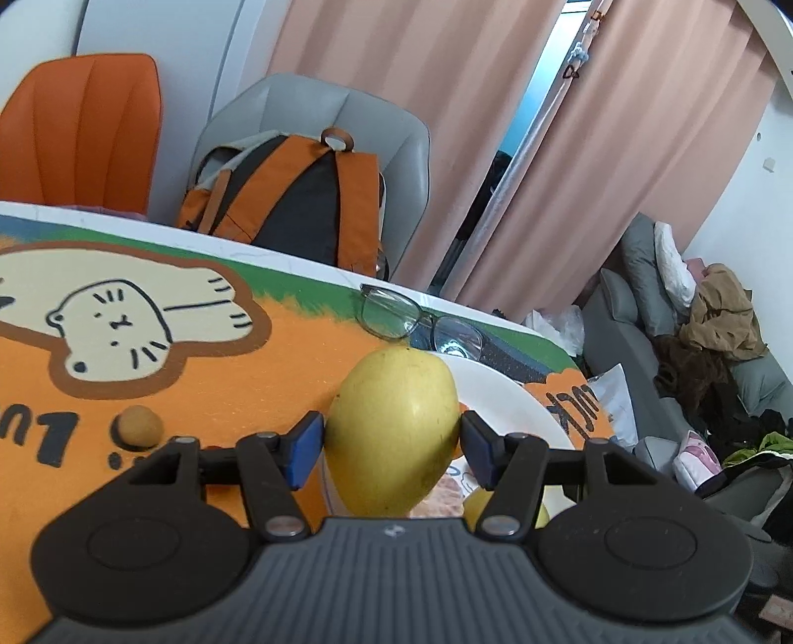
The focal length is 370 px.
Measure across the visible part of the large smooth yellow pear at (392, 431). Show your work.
Physical span ~ 4.9 cm
Edge pixels: (325, 427), (457, 435)
Span in pixels = sqrt((457 - 325)**2 + (435 - 427)**2) = 132 px
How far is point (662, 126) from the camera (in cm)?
121.8
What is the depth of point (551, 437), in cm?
27.3
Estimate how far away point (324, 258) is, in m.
0.560
